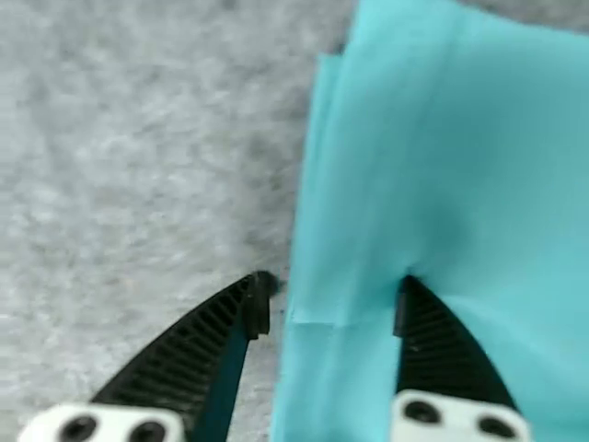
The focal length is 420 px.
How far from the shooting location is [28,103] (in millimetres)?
88

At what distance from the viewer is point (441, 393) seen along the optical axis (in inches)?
3.14

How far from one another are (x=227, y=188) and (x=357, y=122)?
34 millimetres

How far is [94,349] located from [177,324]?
4.8cm

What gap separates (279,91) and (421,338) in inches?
2.50

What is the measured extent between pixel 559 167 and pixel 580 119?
12 millimetres

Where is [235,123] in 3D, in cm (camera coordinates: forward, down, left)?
(9.2, -2.0, 1.1)

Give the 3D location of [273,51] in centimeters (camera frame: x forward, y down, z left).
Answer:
(8.4, -3.3, 0.2)

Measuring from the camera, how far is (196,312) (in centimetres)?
10.5

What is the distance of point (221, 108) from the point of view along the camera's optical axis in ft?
0.296

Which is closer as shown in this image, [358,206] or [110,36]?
[110,36]

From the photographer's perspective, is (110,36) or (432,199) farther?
(432,199)

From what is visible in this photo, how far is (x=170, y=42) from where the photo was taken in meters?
0.083

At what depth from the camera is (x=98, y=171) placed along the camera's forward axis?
0.097 meters

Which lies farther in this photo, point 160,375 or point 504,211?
point 504,211

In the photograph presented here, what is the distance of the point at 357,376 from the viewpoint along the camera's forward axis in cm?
13.8

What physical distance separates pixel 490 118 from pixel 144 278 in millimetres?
96

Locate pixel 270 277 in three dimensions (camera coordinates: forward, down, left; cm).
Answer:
(11.8, 1.7, 0.4)

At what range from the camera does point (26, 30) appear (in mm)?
80

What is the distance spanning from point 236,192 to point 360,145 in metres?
0.031

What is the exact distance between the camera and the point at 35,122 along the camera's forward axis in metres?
0.090
